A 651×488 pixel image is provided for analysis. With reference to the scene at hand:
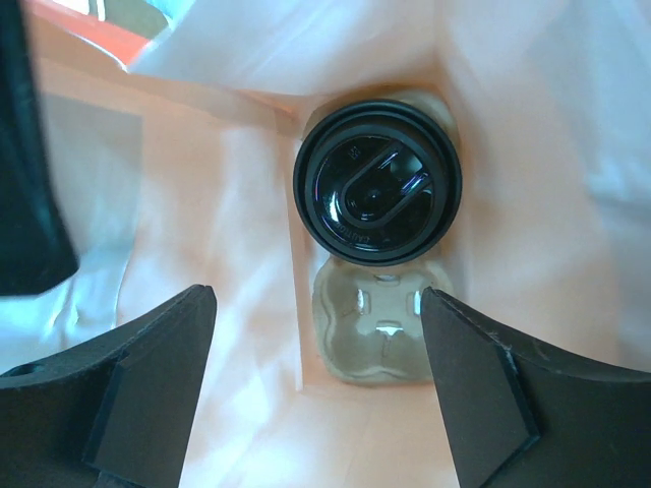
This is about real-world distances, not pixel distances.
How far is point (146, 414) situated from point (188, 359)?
1.12 inches

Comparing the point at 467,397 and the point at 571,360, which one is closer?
the point at 571,360

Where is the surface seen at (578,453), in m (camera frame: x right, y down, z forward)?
(0.040, 0.033, 0.062)

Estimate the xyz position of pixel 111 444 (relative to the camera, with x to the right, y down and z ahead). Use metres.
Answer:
(-0.041, 0.038, 0.076)

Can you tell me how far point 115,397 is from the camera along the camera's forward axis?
77 mm

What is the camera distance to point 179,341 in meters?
0.111

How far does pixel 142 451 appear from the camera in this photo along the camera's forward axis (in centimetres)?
8.9

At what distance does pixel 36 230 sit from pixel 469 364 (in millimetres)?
104

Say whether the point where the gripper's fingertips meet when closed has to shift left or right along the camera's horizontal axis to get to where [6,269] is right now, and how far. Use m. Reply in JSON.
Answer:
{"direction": "left", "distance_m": 0.063}

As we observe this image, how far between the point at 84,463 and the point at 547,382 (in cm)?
8.1

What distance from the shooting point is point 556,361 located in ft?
0.259

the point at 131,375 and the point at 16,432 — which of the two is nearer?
the point at 16,432

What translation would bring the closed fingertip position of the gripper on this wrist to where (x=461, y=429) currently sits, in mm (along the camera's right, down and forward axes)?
(40, 31, -42)

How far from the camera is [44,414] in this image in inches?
2.26

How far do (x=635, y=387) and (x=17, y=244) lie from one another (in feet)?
0.352

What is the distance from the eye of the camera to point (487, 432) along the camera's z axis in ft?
0.296

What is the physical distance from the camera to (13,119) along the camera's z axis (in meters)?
0.061

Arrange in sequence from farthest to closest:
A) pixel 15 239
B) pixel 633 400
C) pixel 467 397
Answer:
1. pixel 467 397
2. pixel 15 239
3. pixel 633 400

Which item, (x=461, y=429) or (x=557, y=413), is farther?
(x=461, y=429)

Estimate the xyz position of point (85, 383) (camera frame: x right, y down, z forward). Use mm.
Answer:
(-41, 24, 68)

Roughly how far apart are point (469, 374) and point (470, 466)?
0.077 feet

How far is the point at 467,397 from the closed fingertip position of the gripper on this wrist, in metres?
0.065

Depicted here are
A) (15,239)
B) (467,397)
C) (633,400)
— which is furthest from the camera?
(467,397)

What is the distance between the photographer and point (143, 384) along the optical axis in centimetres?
8.9

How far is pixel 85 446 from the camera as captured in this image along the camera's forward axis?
6.8 cm

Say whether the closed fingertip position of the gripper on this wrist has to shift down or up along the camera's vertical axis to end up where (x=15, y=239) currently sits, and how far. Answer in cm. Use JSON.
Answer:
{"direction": "up", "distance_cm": 2.0}
